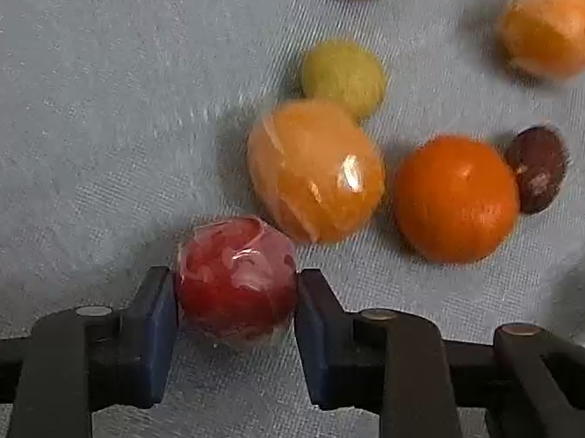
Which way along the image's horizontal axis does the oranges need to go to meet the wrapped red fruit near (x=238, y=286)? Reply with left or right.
left
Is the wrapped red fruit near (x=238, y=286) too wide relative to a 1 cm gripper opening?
yes
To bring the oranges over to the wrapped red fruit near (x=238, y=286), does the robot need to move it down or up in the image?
down
